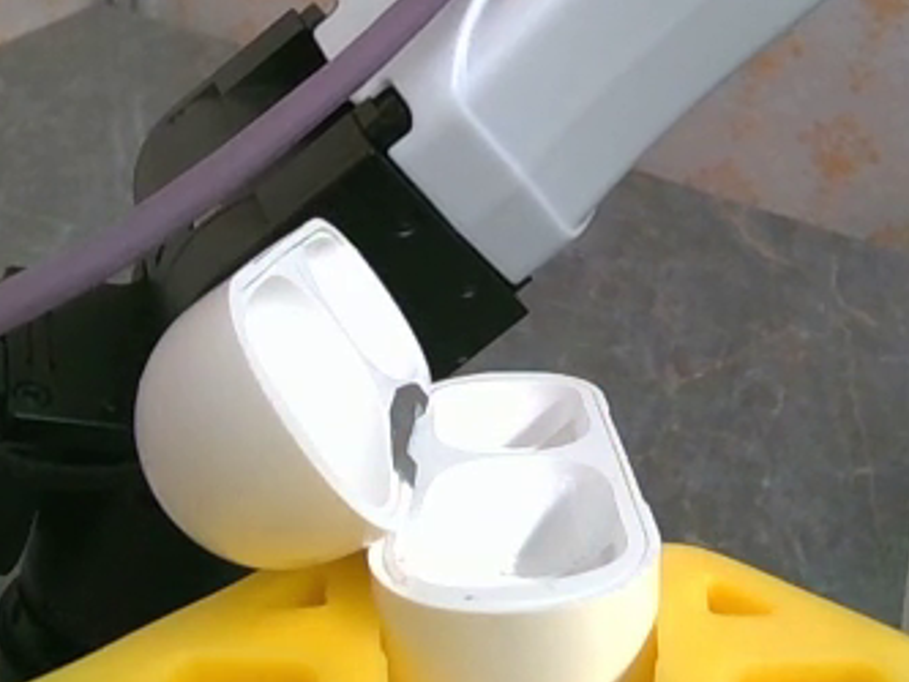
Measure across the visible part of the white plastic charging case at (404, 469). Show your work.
True size ≈ 3.4 cm
Opposite edges: (171, 328), (605, 591)
Size in the image = sqrt((605 - 171)^2 + (591 - 328)^2) = 507 px
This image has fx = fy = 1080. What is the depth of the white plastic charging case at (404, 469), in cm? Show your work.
Distance = focal length * true size / size in the image = 1080 * 3.4 / 507 = 7.2 cm
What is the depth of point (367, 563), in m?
0.080
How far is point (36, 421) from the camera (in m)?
0.205
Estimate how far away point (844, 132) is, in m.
0.760
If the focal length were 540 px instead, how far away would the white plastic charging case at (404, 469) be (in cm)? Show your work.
Distance = focal length * true size / size in the image = 540 * 3.4 / 507 = 3.6 cm
